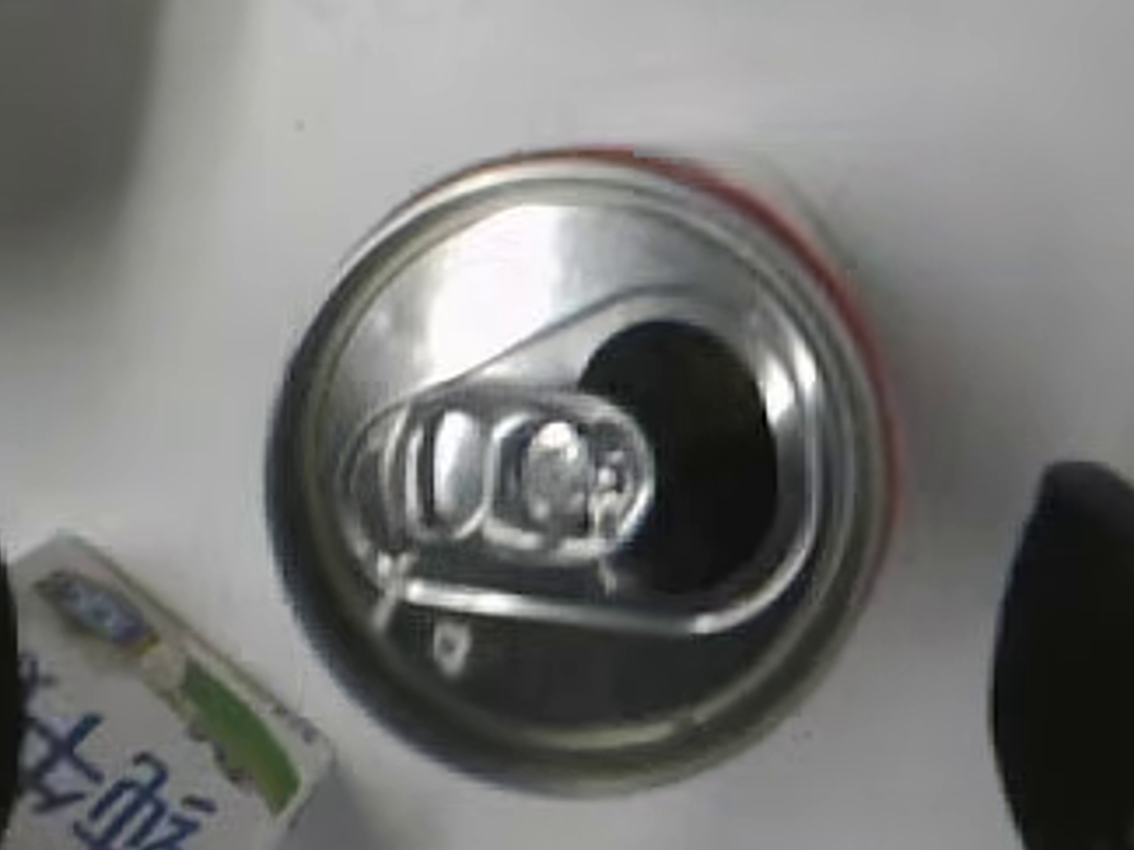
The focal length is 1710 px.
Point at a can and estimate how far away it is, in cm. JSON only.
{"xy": [579, 463], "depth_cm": 14.1}
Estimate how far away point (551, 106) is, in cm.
28.3
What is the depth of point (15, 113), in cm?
29.8
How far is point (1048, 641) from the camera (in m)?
0.112
